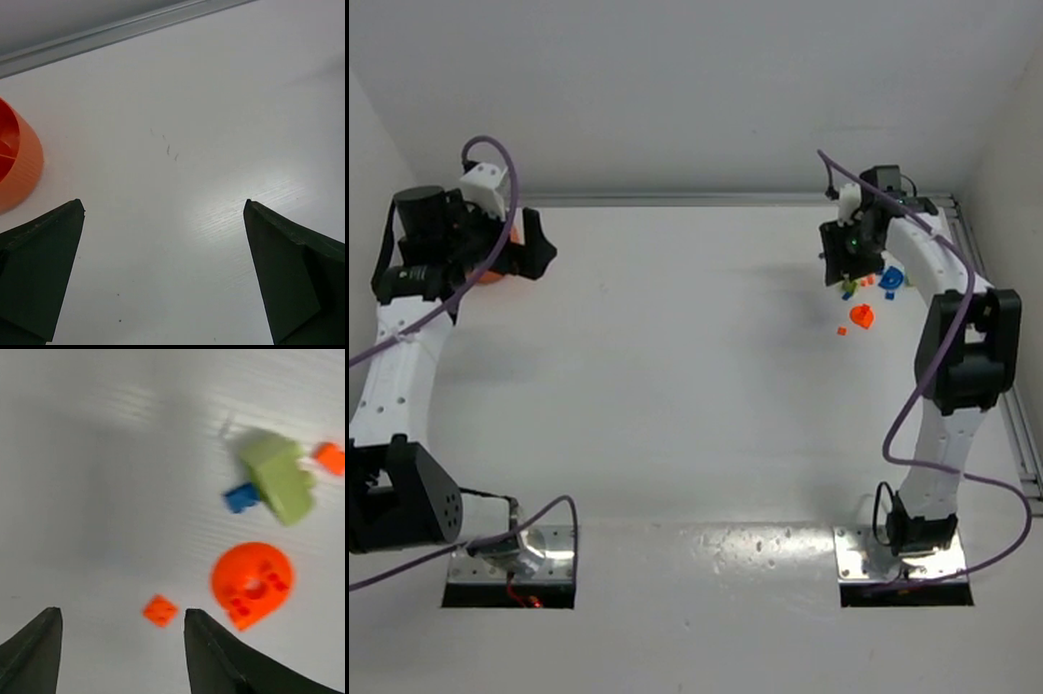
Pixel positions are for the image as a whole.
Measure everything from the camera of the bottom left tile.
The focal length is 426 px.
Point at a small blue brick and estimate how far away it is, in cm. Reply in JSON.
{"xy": [242, 496], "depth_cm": 22.3}
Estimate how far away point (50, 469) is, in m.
0.23
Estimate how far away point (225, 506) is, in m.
0.23
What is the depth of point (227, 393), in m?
0.21
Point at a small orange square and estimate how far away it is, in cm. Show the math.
Position in the image: (159, 609)
Opposite edges: (149, 602), (172, 621)
Size in the image = sqrt((172 - 149)^2 + (621 - 602)^2) = 30 px
Physical size: about 1.8 cm
Distance = focal length * physical size / size in the image = 426 * 1.8 / 30 = 25.6 cm
